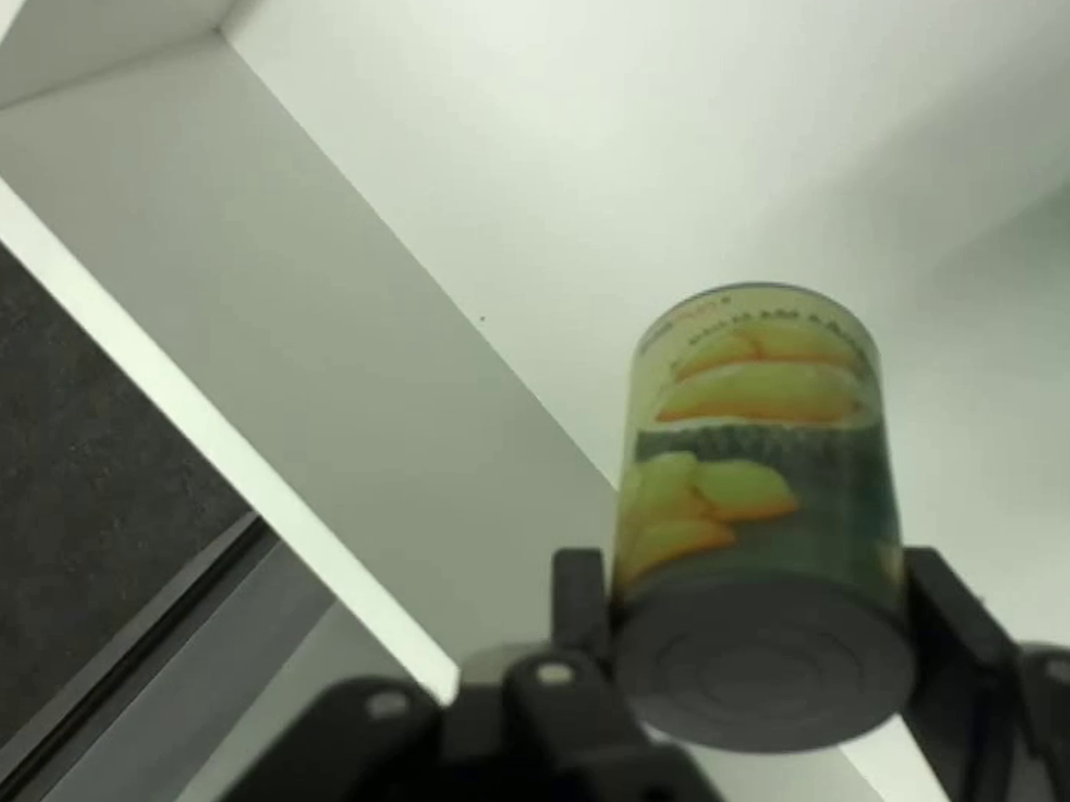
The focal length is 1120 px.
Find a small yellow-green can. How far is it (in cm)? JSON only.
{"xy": [760, 556], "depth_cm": 14.5}
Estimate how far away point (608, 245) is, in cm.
29.3
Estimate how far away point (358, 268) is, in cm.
29.7
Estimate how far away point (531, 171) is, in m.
0.290
